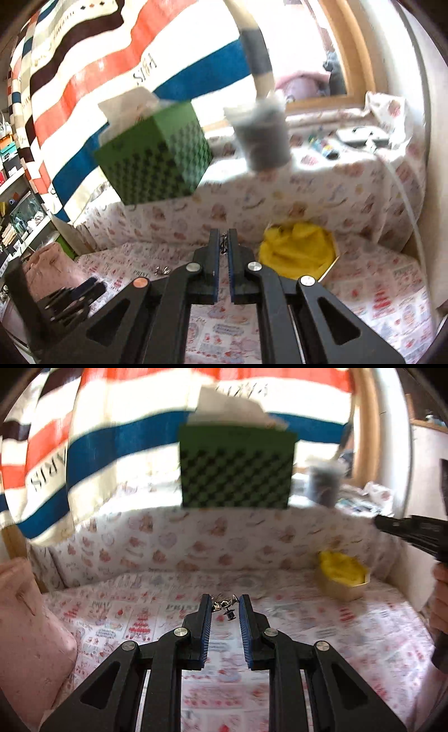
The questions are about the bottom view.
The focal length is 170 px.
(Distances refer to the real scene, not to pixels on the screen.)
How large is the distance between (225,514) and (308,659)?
0.255 meters

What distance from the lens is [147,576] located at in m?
0.328

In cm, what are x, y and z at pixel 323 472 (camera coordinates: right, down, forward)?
(19.5, -16.0, 26.3)

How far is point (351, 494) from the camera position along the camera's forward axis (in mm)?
367

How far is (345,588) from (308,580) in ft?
0.279

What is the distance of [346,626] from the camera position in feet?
0.714

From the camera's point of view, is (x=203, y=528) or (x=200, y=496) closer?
(x=200, y=496)

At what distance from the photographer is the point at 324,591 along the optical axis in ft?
0.937

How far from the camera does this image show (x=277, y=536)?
31.3cm

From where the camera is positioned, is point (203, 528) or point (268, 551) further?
point (268, 551)

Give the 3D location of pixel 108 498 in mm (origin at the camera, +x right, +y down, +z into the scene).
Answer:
(-161, -80, 193)

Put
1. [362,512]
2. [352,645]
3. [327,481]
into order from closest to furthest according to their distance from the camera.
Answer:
[352,645] → [327,481] → [362,512]

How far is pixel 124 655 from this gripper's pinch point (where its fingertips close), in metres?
0.086

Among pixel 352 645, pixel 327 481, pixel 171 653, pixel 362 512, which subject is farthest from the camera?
pixel 362 512

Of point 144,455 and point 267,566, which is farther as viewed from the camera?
point 267,566

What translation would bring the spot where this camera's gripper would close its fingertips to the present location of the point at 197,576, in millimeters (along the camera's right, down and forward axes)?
(-51, 6, 202)

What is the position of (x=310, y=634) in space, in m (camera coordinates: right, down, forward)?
(0.132, 0.119, 0.217)

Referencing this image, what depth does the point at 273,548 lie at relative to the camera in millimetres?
328

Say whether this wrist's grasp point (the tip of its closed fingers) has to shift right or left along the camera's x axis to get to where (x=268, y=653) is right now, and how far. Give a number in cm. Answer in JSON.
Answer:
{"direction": "right", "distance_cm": 2.1}

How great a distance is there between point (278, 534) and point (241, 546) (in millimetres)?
73

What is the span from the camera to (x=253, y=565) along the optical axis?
35.0cm

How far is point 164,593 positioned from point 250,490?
0.224 metres

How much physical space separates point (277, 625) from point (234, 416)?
0.316 m

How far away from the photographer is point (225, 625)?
239 mm

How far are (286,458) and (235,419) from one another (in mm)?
94

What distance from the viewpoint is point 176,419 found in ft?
0.622

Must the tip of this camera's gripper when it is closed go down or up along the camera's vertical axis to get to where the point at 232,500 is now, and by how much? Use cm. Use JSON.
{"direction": "up", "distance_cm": 11.7}
